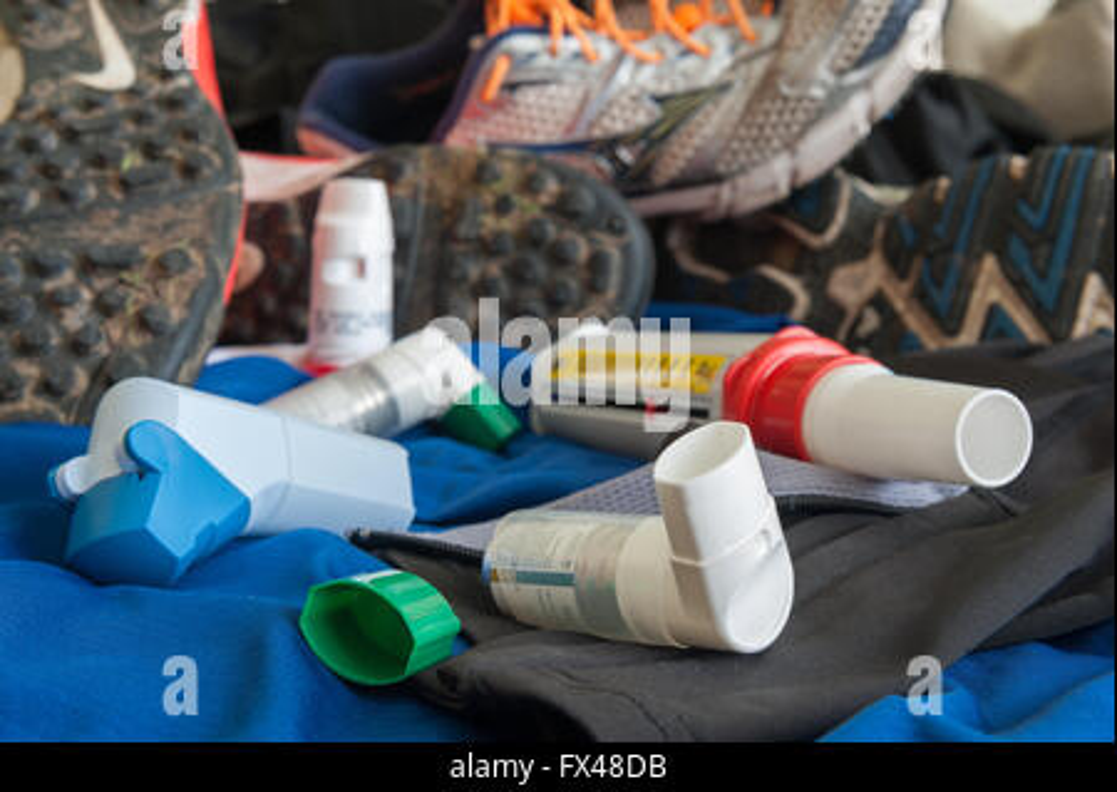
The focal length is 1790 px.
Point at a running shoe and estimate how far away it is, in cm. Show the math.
Pixel: (450, 242)
Edges: (246, 247), (649, 242)
Apparent span = sqrt((649 - 246)^2 + (247 - 242)^2) = 403 px
True span ≈ 13.8 cm
Depth = focal length * true span / apparent span = 1790 * 13.8 / 403 = 61.3 cm
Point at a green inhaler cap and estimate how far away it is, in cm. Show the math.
Pixel: (378, 626)
Edges: (299, 624), (460, 629)
Apparent span = sqrt((460 - 299)^2 + (629 - 624)^2) = 161 px
True span ≈ 3.2 cm
Depth = focal length * true span / apparent span = 1790 * 3.2 / 161 = 35.6 cm
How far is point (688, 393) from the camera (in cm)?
46.4
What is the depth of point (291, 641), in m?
0.35
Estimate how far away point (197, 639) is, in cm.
35.3
